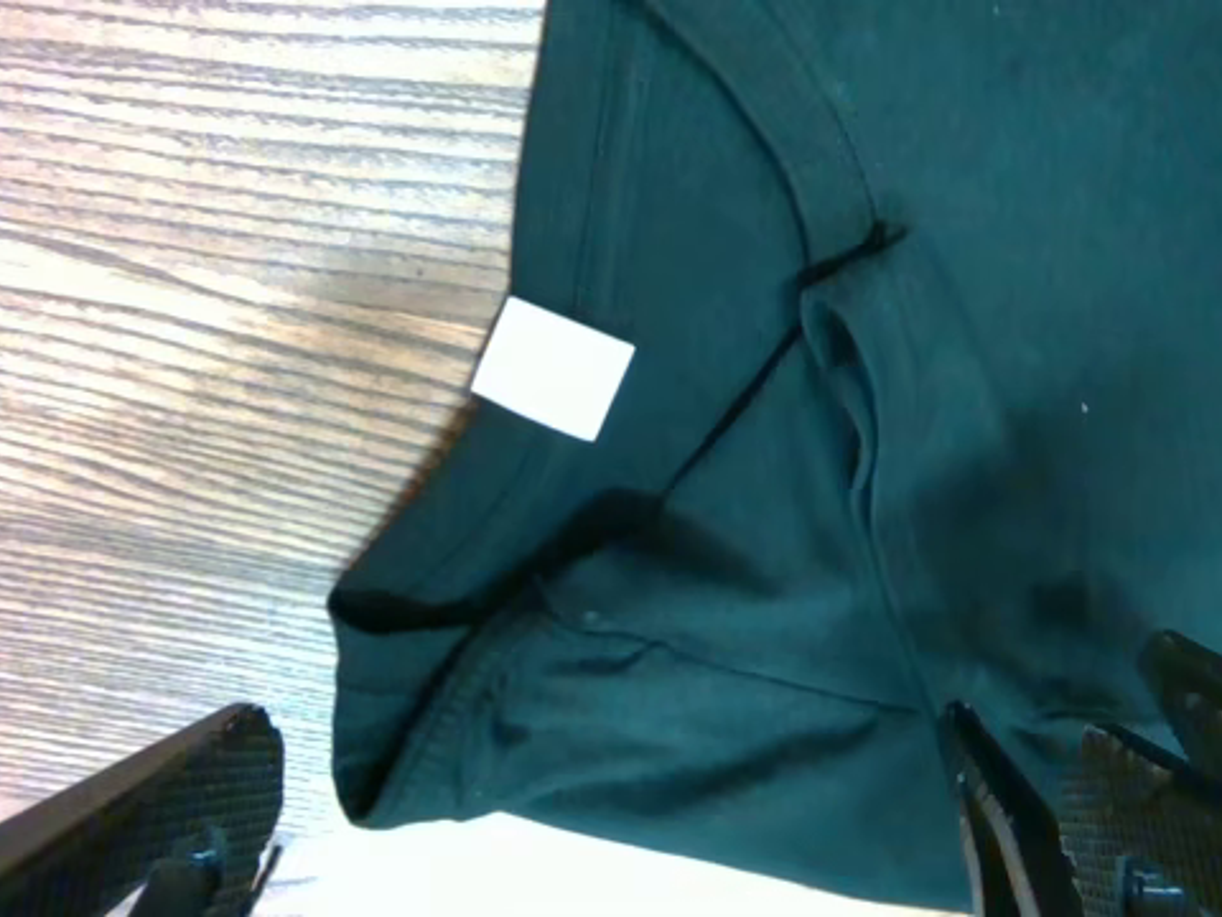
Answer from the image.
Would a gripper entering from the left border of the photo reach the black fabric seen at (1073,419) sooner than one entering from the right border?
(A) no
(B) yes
(A)
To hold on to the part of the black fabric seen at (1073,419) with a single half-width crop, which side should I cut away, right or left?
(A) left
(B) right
(A)
